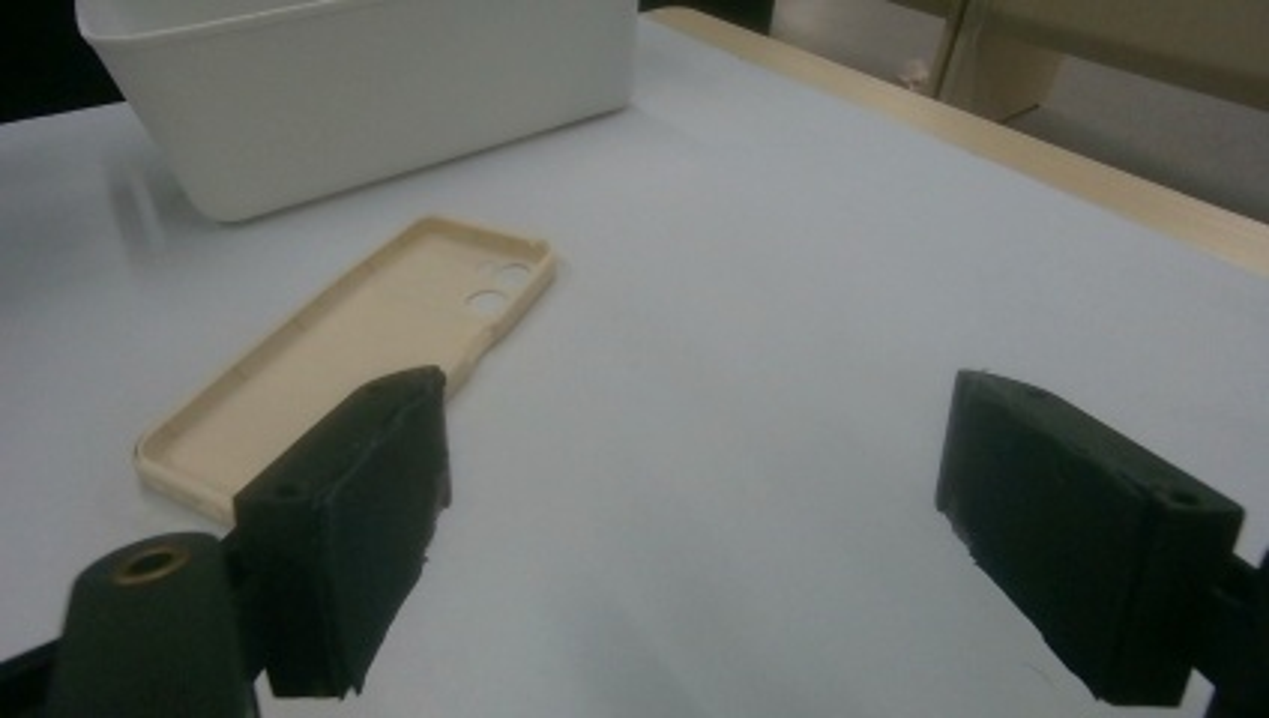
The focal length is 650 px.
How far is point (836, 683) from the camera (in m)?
0.17
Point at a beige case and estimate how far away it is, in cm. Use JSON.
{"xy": [345, 360], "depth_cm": 26.1}
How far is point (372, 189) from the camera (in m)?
0.36
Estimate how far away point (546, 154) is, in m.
0.38
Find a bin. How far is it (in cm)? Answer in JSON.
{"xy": [375, 88], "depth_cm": 32.6}
